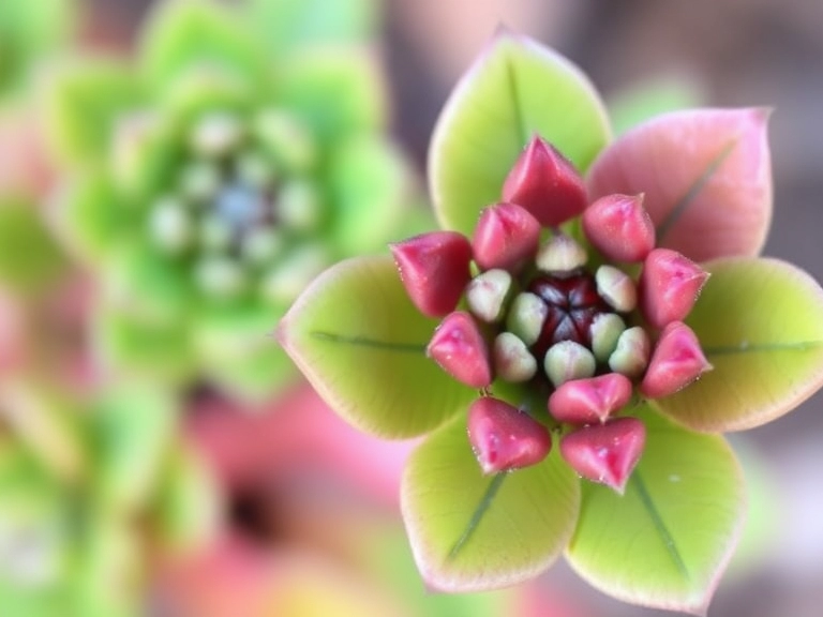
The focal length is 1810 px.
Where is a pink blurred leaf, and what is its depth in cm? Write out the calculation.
Position in the image: (696, 178)
Edge pixels: (603, 151), (771, 202)
Size in the image = √((771 − 603)² + (202 − 151)²) = 176 px
Real size ≈ 1.9 cm
Distance = focal length × real size ÷ size in the image = 1810 × 1.9 ÷ 176 = 19.5 cm
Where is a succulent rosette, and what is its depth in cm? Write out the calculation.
Position in the image: (573, 335)
Edge pixels: (551, 563), (590, 85)
Size in the image = √((590 − 551)² + (563 − 85)²) = 480 px
Real size ≈ 5.0 cm
Distance = focal length × real size ÷ size in the image = 1810 × 5.0 ÷ 480 = 18.9 cm
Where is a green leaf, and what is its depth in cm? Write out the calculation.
Position in the image: (760, 346)
Edge pixels: (691, 427), (812, 280)
Size in the image = √((812 − 691)² + (427 − 280)²) = 190 px
Real size ≈ 2.0 cm
Distance = focal length × real size ÷ size in the image = 1810 × 2.0 ÷ 190 = 19.1 cm
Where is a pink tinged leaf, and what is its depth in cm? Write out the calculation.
Position in the image: (663, 522)
Edge pixels: (619, 599), (716, 436)
Size in the image = √((716 − 619)² + (599 − 436)²) = 190 px
Real size ≈ 2.0 cm
Distance = focal length × real size ÷ size in the image = 1810 × 2.0 ÷ 190 = 19.1 cm
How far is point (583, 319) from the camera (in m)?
0.188
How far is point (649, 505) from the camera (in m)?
0.192
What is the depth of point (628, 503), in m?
0.192
